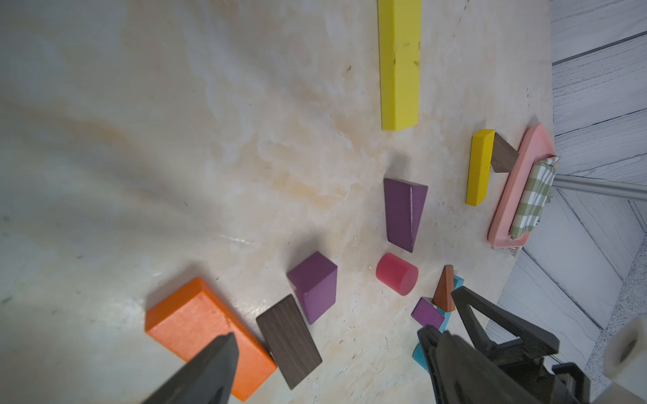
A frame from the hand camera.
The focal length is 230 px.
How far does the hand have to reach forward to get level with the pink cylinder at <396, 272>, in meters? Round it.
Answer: 0.10 m in the pointing direction.
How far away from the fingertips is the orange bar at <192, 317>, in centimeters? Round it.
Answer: Close to 8 cm.
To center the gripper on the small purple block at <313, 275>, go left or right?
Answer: Pretty sure it's left.
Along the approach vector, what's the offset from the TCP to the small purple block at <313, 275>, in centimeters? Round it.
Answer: Approximately 6 cm.
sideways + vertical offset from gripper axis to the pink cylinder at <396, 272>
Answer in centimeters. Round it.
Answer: Move the gripper 6 cm right and 5 cm down.
